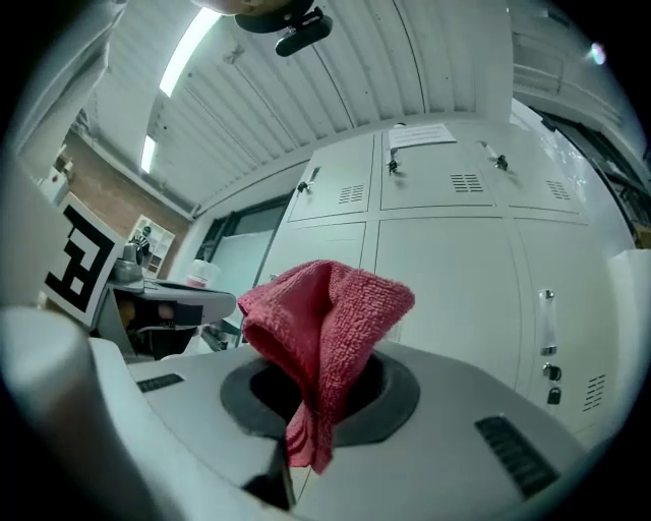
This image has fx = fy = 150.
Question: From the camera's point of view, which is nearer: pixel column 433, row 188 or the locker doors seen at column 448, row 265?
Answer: the locker doors seen at column 448, row 265

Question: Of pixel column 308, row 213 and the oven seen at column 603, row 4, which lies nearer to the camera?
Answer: not in frame

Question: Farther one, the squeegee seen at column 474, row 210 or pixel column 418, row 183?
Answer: not found

